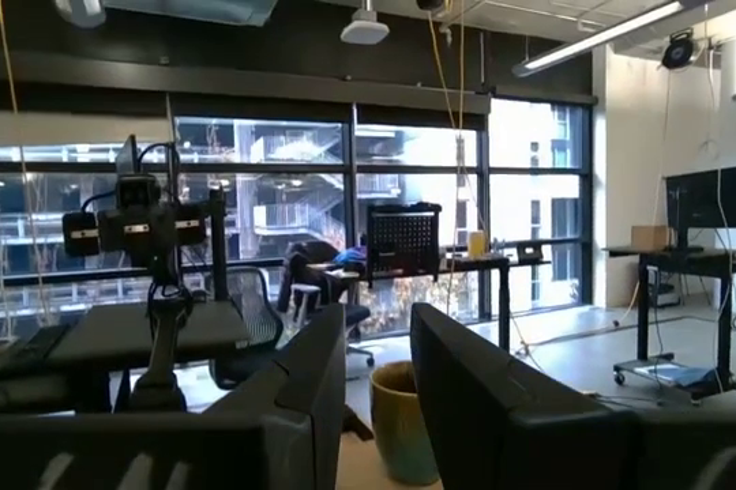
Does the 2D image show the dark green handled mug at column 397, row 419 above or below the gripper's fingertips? In the 2D image, the dark green handled mug at column 397, row 419 is below the gripper's fingertips.
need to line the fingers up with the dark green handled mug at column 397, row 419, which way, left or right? Right, as far as I can tell.
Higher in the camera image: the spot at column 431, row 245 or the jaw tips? The spot at column 431, row 245 is higher in the camera image.
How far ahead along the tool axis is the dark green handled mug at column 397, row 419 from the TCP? 27.0 cm more.
